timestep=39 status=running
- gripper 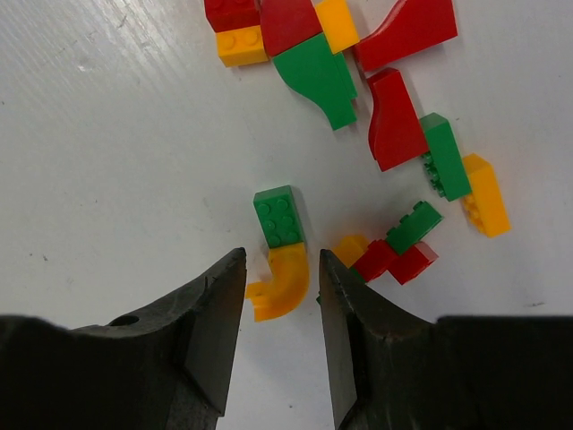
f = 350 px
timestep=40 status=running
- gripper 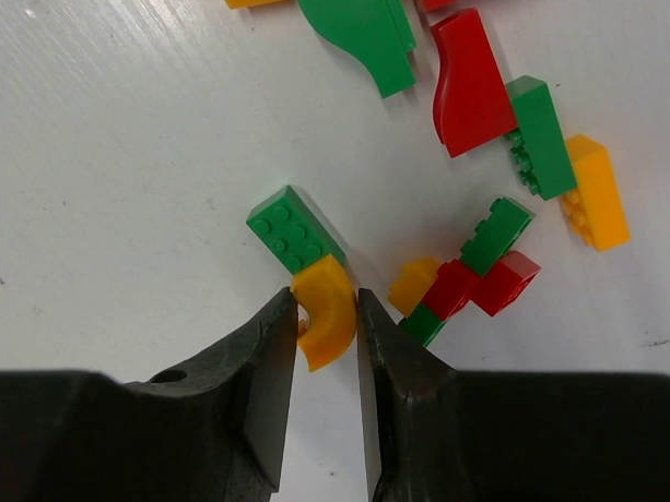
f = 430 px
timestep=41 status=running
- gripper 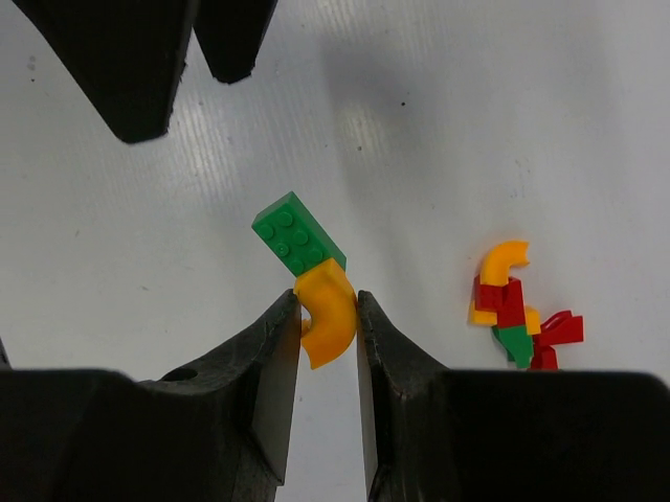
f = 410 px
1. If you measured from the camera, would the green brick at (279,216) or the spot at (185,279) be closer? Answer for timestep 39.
the green brick at (279,216)
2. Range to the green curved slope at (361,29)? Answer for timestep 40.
about 10.1 centimeters
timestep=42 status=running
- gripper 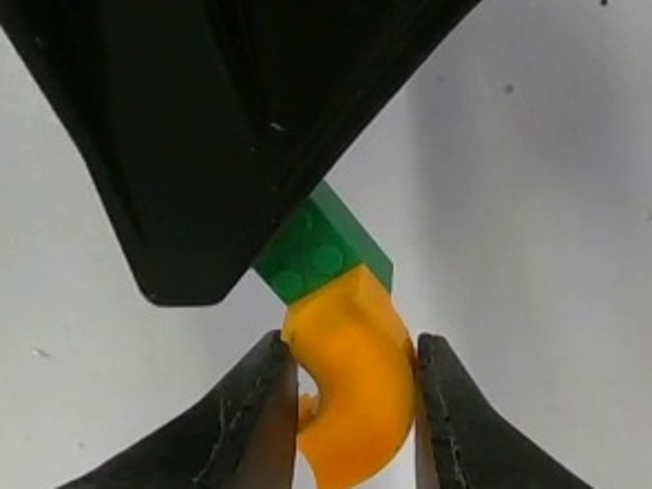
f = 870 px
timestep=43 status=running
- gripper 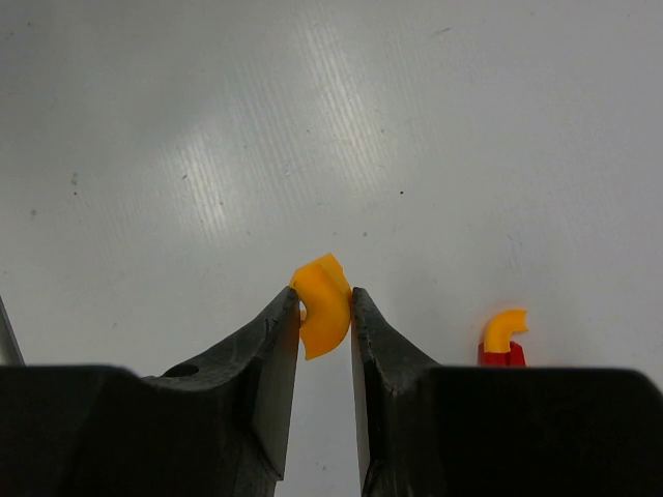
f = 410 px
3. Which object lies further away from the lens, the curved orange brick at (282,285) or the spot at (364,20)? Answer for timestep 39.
the curved orange brick at (282,285)
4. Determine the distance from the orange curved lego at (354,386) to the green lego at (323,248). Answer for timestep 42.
about 2.3 centimeters
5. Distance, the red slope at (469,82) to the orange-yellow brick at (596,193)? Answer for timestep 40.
about 4.9 centimeters
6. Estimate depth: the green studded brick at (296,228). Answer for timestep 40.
about 13.2 centimeters
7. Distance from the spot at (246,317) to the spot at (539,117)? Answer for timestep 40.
about 11.9 centimeters
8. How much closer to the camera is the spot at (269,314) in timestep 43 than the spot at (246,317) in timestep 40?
5.0 centimeters
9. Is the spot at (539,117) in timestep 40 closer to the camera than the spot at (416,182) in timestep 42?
yes
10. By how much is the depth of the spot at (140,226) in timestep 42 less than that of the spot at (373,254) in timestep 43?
18.7 centimeters
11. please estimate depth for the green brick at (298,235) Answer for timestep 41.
about 13.3 centimeters
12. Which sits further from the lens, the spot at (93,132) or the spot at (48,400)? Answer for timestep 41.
the spot at (93,132)
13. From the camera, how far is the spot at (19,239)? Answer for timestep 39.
about 16.9 centimeters
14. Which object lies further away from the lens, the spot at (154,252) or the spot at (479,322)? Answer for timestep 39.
the spot at (154,252)
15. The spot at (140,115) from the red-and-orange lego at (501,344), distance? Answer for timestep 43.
about 31.6 centimeters
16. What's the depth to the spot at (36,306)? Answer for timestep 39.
about 18.8 centimeters
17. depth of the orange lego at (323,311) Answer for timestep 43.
about 13.8 centimeters
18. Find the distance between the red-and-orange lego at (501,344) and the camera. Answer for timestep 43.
about 29.5 centimeters
